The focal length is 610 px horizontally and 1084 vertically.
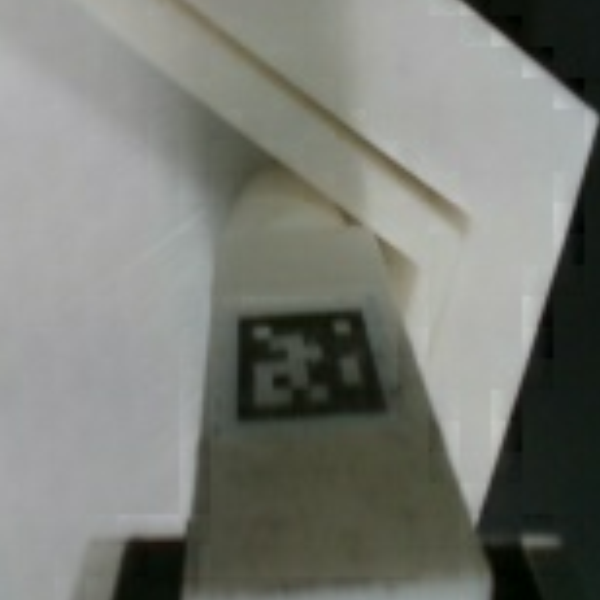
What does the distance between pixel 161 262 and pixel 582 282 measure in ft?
0.350

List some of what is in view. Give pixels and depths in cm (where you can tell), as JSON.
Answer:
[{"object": "leg", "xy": [321, 375]}, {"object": "panel", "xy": [72, 259], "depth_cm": 14.2}]

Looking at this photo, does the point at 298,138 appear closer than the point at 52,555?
Yes

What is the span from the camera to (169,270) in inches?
5.73

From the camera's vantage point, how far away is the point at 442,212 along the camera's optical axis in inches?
4.82

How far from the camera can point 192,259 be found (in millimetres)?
146

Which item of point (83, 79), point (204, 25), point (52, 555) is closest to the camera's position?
point (204, 25)

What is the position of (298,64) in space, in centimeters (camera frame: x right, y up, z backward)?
(0.0, 2.5, -11.3)

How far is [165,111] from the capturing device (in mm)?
138

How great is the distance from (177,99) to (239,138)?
15mm

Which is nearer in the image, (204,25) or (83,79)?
(204,25)

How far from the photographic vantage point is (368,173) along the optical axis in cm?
11.8

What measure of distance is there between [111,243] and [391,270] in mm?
65

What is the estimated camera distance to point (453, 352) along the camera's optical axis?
0.421 ft

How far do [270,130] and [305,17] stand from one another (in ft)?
0.044

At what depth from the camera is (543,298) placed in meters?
0.129

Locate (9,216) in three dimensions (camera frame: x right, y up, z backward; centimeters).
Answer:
(-6.6, 1.1, -13.8)

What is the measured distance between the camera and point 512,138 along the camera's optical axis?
121 millimetres
